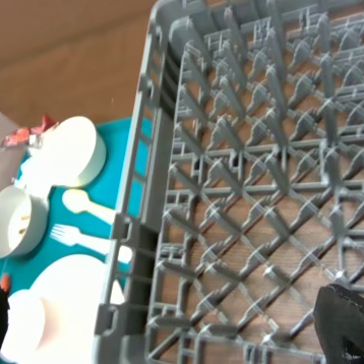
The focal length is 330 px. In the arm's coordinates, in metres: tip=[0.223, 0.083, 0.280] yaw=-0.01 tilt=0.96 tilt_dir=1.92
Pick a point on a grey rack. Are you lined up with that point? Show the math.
Grey rack: at (306, 150)
Where the gripper would land if it went straight down: (292, 324)
Error right in the image ~ 0.044 m
Error up in the image ~ 0.182 m
Image right, in the arm's axes = (cos(yaw), sin(yaw)) = (cos(-0.01), sin(-0.01)) = (1.000, -0.010)
Image up, in the arm's axes = (-sin(yaw), cos(yaw)) = (0.010, 1.000)
Move = error right * image right + error up * image up = 0.044 * (1.000, -0.010) + 0.182 * (0.010, 1.000) = (0.046, 0.182) m
Target = tip + move = (0.223, 0.083) + (0.046, 0.182) = (0.269, 0.265) m
Distance to move = sqrt(0.046**2 + 0.182**2) = 0.188 m
Lined up (within 0.02 m)? 0.188 >= 0.02, so no
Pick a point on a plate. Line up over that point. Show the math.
Plate: at (67, 299)
Where the gripper would land if it went straight down: (292, 324)
Error right in the image ~ -0.293 m
Error up in the image ~ 0.035 m
Image right, in the arm's axes = (cos(yaw), sin(yaw)) = (cos(-0.01), sin(-0.01)) = (1.000, -0.010)
Image up, in the arm's axes = (-sin(yaw), cos(yaw)) = (0.010, 1.000)
Move = error right * image right + error up * image up = -0.293 * (1.000, -0.010) + 0.035 * (0.010, 1.000) = (-0.293, 0.038) m
Target = tip + move = (0.223, 0.083) + (-0.293, 0.038) = (-0.070, 0.121) m
Distance to move = sqrt((-0.293)**2 + 0.038**2) = 0.295 m
Lined up before moving (within 0.02 m)? 0.295 >= 0.02, so no
